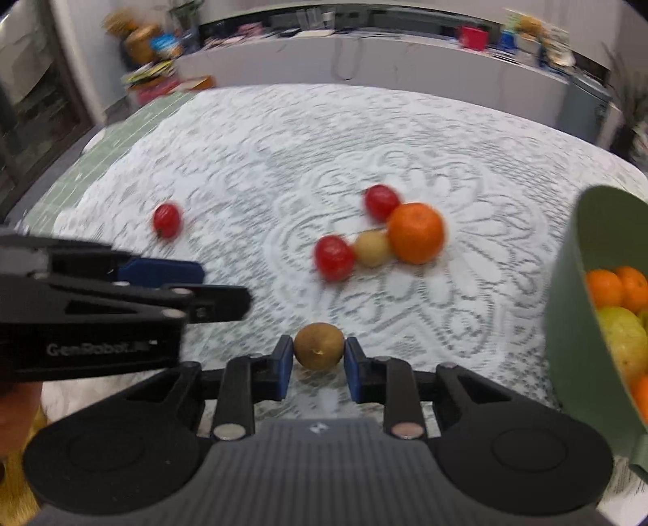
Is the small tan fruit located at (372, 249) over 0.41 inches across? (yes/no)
yes
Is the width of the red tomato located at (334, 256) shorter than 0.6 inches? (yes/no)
no
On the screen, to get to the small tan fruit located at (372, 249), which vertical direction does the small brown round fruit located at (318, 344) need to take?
up
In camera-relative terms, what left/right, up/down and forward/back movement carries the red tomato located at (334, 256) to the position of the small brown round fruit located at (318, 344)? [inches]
0.4 to the left / 1.7 down / 2.5 back
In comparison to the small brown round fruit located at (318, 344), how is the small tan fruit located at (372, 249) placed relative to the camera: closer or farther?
farther
